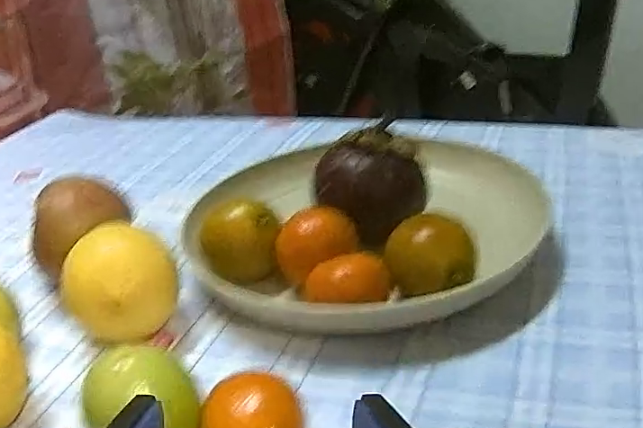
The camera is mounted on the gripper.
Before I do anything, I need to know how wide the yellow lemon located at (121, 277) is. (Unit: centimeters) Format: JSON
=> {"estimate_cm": 5.2}
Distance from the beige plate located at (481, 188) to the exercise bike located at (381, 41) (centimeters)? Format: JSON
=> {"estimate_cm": 92.2}
